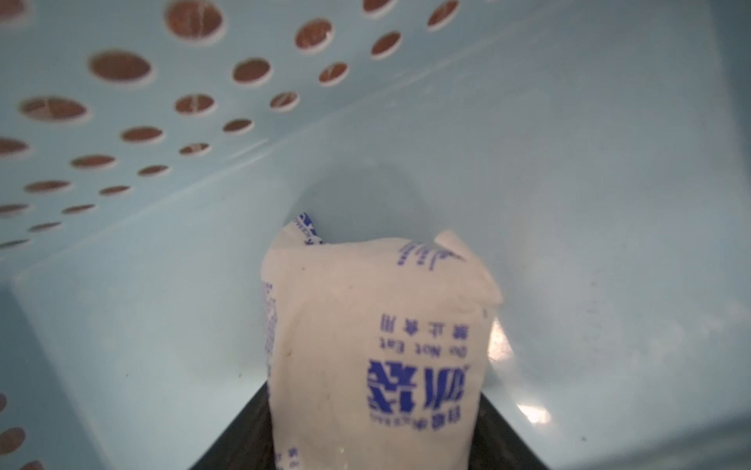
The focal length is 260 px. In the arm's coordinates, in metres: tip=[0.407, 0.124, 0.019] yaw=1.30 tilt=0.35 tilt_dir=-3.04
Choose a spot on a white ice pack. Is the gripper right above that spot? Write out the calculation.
White ice pack: pixel (377, 349)
Where the gripper would land: (371, 371)
Offset right in the picture ≈ 0.006 m
Offset up in the picture ≈ 0.030 m
Picture right, in the arm's axes = (cos(yaw), sin(yaw)) = (cos(1.30), sin(1.30)) = (0.267, 0.964)
Picture up, in the arm's axes = (-sin(yaw), cos(yaw)) = (-0.964, 0.267)
Move = offset right × picture right + offset up × picture up = 0.006 × (0.267, 0.964) + 0.030 × (-0.964, 0.267) = (-0.027, 0.014) m
Goal = tip + move = (0.407, 0.124) + (-0.027, 0.014) = (0.380, 0.138) m
Length of the move = √((-0.027)² + 0.014²) = 0.030 m
Lined up (within 0.02 m)? 0.030 ≥ 0.02, so no
